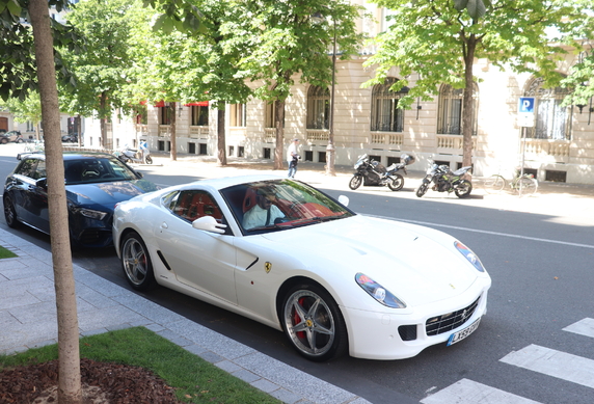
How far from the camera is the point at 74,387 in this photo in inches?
151

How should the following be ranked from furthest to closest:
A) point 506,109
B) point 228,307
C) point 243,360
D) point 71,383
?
point 506,109, point 228,307, point 243,360, point 71,383

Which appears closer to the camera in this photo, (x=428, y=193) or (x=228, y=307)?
(x=228, y=307)

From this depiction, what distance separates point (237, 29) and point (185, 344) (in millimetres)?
23205

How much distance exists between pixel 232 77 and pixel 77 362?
25.2 m

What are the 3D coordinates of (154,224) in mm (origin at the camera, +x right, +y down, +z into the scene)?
(-1648, 264, 6841)

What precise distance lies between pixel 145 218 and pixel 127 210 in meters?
0.57

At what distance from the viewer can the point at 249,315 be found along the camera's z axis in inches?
222

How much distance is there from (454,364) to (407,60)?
16.3 meters

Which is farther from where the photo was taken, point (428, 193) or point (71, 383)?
point (428, 193)

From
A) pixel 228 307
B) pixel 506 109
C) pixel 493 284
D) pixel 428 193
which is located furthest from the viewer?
pixel 506 109

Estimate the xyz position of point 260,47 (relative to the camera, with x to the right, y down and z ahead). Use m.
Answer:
(-1.61, -6.78, 26.03)

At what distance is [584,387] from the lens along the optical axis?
14.9 ft

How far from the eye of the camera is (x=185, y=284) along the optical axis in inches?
252

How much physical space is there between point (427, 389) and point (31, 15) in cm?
378

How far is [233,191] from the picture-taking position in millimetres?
6315

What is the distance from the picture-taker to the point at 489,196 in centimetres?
1912

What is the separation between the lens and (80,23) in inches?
1428

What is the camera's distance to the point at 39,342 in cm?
516

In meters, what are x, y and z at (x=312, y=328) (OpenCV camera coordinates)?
(0.13, 1.08, 5.05)

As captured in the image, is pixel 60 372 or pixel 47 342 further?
pixel 47 342

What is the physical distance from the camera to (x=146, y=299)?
6598mm

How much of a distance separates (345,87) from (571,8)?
15.2 m
